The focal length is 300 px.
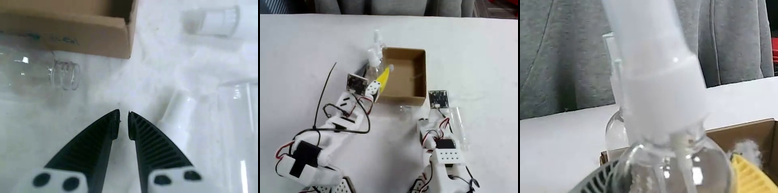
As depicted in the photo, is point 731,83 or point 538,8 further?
point 731,83

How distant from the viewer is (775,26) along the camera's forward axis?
5.265 ft

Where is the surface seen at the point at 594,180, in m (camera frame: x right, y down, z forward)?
(-0.018, 0.029, 0.102)

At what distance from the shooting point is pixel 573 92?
0.424 metres

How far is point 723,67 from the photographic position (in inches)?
17.82

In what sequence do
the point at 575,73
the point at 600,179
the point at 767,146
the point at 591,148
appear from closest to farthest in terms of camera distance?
1. the point at 600,179
2. the point at 767,146
3. the point at 591,148
4. the point at 575,73

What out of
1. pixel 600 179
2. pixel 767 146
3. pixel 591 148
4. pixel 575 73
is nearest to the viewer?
pixel 600 179

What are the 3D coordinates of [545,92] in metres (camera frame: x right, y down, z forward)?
(-0.142, -0.005, 0.419)

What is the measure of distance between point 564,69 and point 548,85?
0.033 metres

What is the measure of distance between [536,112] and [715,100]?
25.3cm

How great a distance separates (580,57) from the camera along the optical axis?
39.5 cm

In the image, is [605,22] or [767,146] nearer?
[767,146]

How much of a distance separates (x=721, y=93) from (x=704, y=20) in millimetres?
107

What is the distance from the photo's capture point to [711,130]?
9.87 inches

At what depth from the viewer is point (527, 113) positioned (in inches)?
16.96

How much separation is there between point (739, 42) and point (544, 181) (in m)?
0.319

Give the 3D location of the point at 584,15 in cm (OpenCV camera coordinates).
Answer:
(-7.9, -9.9, 36.8)

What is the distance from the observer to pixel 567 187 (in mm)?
280

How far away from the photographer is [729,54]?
44.3 cm

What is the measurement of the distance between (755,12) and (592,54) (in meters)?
0.236

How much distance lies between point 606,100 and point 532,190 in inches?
6.68

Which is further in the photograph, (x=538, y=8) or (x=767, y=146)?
(x=538, y=8)

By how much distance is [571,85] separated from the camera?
1.372 feet
